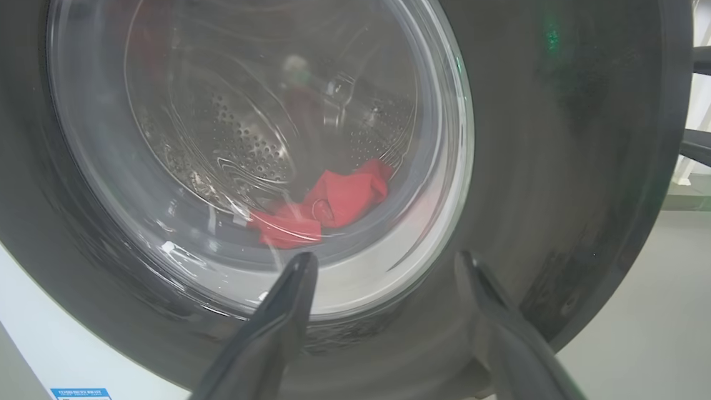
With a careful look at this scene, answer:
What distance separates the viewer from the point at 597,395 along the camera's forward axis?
57.7 cm

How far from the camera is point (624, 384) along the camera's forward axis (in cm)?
59.8

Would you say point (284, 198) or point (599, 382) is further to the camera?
point (599, 382)

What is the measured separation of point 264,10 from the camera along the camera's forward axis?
30.1 cm

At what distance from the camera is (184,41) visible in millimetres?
317

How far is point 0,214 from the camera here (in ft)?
0.930

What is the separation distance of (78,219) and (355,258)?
0.255 meters

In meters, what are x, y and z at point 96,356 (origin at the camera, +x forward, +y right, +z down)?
(0.419, -0.302, 0.183)

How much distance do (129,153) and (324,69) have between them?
19.9 cm

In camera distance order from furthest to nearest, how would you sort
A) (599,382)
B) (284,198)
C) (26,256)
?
(599,382) > (284,198) > (26,256)

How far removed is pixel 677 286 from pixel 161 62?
1199 mm

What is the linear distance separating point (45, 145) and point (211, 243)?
0.162 meters

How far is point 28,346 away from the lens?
404mm

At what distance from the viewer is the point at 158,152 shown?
1.181 feet

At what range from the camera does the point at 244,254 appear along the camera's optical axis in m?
0.389

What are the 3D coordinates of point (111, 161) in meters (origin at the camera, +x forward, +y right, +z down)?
(0.334, -0.222, -0.035)

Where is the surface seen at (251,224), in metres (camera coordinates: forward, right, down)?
(0.403, -0.115, 0.028)

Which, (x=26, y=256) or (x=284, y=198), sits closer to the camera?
(x=26, y=256)

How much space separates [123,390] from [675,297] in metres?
1.161

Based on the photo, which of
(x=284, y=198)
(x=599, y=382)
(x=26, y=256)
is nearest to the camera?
(x=26, y=256)

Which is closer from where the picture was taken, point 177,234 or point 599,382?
point 177,234

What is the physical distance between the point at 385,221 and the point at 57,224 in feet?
0.962

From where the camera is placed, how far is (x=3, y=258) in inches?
13.54
